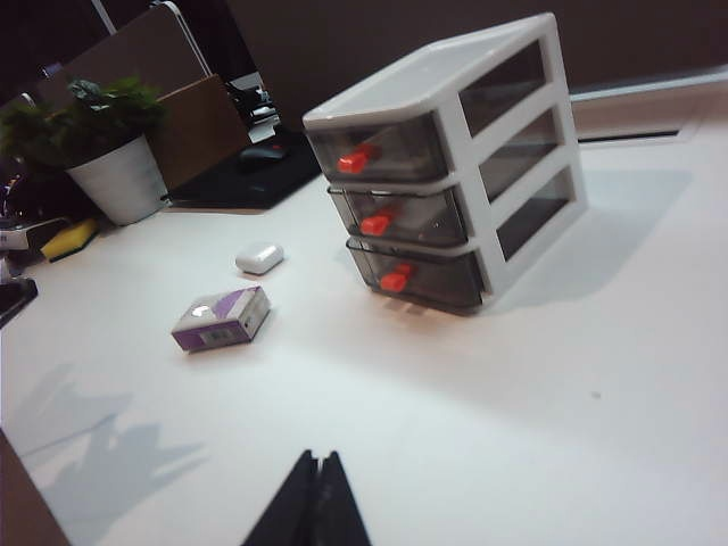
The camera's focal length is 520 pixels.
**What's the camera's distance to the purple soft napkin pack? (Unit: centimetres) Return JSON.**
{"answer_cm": 45.9}

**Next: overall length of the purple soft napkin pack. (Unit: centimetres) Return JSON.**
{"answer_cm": 9.1}

